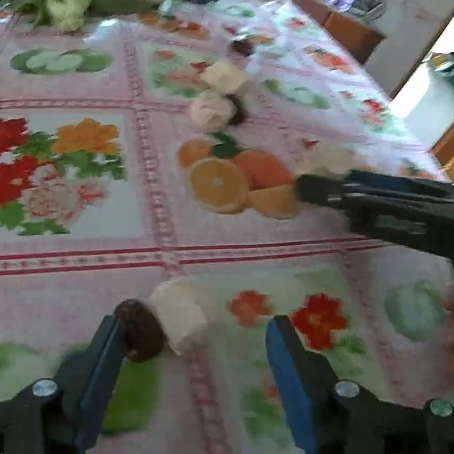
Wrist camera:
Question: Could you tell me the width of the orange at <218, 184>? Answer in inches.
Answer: 1.5 inches.

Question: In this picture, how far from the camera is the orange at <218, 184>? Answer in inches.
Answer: 8.1 inches.

